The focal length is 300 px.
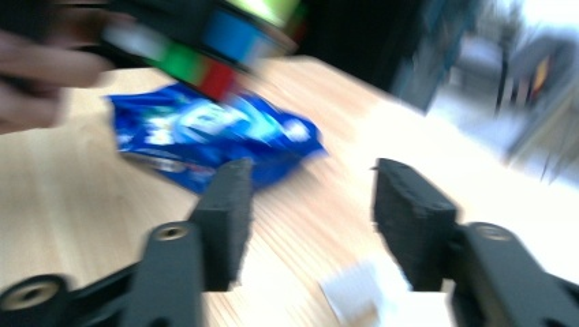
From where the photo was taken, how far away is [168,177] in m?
0.262

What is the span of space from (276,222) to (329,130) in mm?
189

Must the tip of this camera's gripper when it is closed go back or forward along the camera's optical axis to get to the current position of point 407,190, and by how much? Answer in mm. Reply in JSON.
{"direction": "back", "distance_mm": 35}

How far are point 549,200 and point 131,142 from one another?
18.98 inches

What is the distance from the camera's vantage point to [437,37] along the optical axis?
1557mm

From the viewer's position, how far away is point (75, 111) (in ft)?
1.046

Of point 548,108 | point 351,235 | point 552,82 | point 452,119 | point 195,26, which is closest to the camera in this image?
point 195,26

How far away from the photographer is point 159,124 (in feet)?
1.019

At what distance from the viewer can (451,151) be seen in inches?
16.55

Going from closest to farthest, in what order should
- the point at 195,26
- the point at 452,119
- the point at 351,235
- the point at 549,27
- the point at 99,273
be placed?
the point at 195,26 → the point at 99,273 → the point at 351,235 → the point at 452,119 → the point at 549,27

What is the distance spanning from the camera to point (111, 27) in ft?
0.523

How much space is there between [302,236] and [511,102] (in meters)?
3.655

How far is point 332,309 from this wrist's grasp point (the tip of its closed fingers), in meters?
0.123

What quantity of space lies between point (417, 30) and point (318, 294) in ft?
4.526

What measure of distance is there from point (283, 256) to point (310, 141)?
0.359 ft

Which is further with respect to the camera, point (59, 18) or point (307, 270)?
point (307, 270)

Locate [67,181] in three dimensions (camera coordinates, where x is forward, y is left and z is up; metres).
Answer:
(0.237, 0.178, -0.015)

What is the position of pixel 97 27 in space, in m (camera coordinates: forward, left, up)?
(0.167, 0.108, 0.077)

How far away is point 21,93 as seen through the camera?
0.153 m

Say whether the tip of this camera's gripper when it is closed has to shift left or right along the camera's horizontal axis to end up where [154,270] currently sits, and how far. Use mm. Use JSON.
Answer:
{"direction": "left", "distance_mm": 35}

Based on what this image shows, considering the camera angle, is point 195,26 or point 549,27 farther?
point 549,27

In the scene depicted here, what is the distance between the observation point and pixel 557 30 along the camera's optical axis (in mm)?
2485

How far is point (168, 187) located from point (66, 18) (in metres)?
0.138

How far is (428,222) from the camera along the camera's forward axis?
0.067m

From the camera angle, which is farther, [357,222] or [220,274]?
[357,222]

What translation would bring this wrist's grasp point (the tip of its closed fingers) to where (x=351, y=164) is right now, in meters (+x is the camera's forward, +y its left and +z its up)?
(0.229, -0.064, 0.006)

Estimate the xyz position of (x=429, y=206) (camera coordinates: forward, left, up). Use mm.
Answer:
(69, -33, -10)
